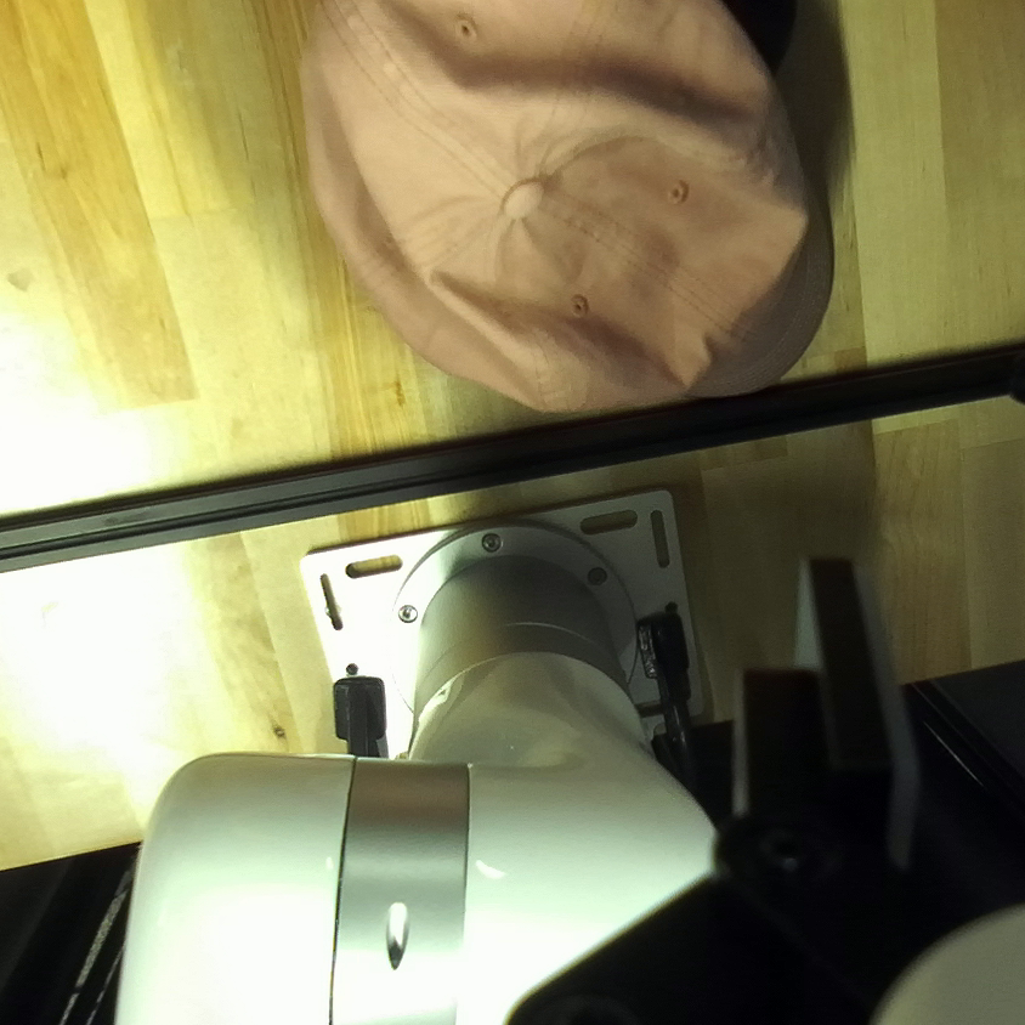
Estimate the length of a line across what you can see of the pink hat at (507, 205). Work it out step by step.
Physical span ≈ 19.1 cm
Endpoints: (318, 205), (819, 205)
Span in the image = 819 - 318 = 501 px
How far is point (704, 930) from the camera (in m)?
0.102
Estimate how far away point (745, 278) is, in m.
0.520
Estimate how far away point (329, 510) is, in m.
0.623
